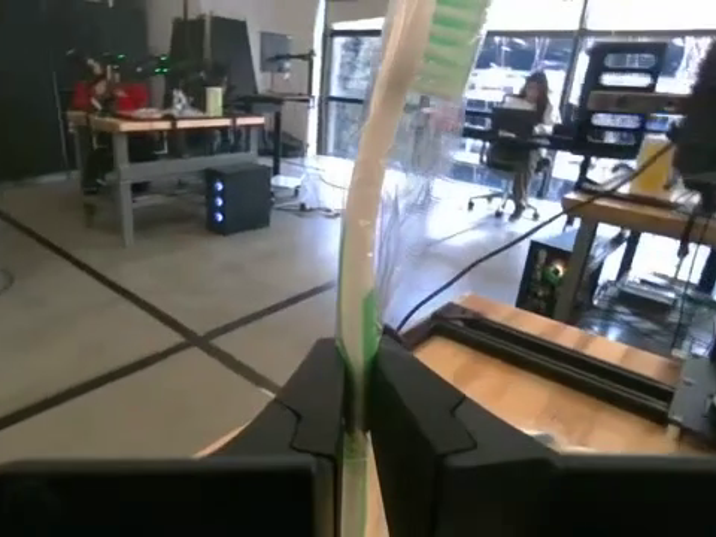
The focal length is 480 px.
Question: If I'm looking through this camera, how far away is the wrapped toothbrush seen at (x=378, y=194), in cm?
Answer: 7.7

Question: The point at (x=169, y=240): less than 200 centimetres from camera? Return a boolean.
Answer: False

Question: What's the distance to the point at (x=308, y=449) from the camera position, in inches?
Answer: 2.3

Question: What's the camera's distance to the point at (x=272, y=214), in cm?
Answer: 421.8

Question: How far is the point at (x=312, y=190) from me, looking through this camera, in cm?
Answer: 474.5

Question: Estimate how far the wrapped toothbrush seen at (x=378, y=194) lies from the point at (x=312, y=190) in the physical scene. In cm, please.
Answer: 475.1

